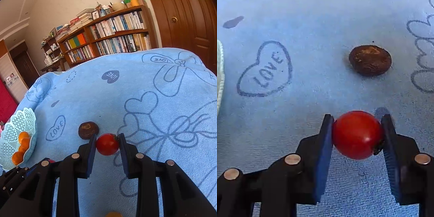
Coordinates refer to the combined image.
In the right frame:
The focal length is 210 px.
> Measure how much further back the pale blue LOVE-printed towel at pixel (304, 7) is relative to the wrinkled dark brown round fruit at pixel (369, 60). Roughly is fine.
93 millimetres
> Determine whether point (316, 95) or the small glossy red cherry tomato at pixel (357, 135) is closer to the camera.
the small glossy red cherry tomato at pixel (357, 135)
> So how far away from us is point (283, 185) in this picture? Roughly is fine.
70 millimetres
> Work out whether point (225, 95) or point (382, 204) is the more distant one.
point (225, 95)
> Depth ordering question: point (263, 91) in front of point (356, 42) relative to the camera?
yep
